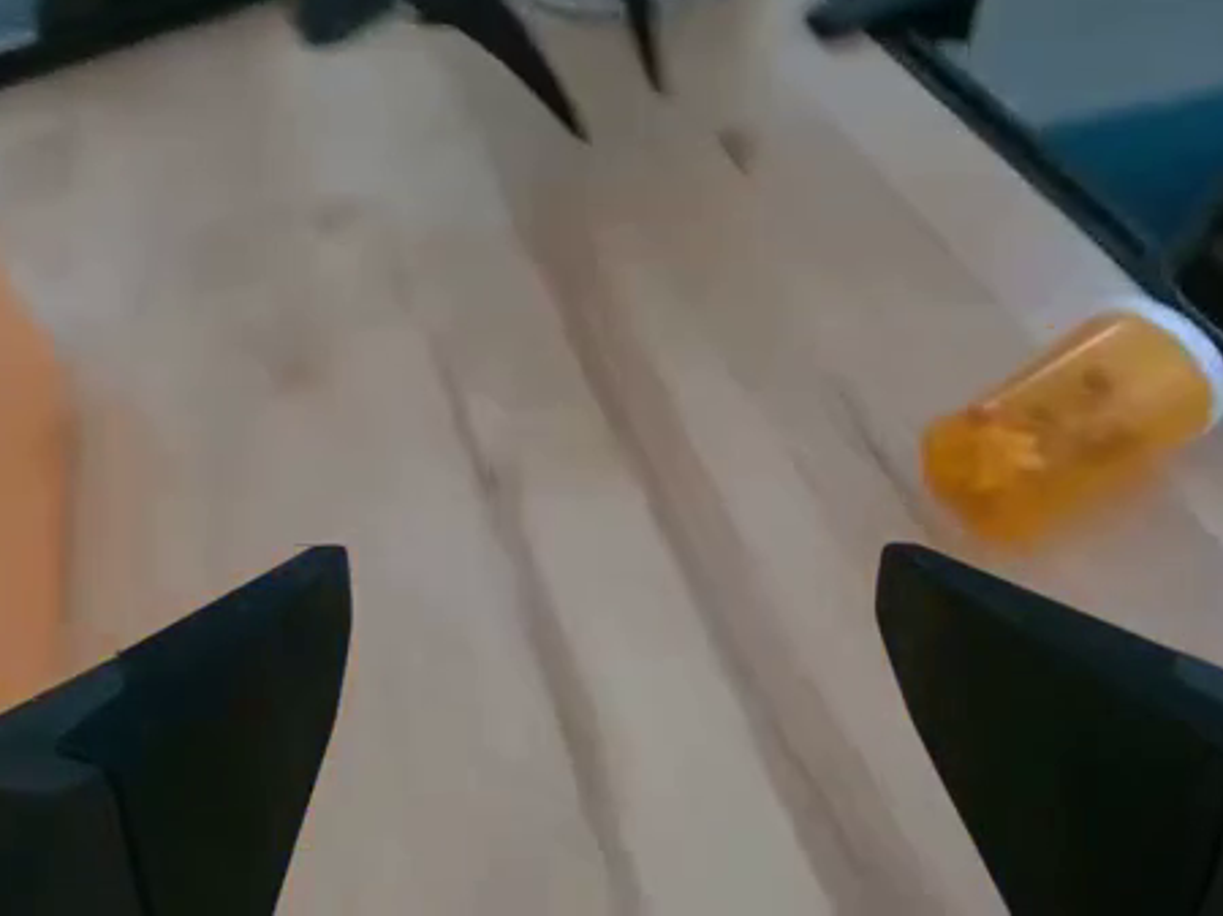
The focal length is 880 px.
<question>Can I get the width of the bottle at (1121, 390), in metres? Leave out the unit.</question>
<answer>0.039</answer>
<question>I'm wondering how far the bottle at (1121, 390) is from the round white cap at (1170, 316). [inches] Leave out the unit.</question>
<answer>1.1</answer>
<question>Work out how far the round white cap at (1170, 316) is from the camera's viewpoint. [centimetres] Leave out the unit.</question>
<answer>23.4</answer>
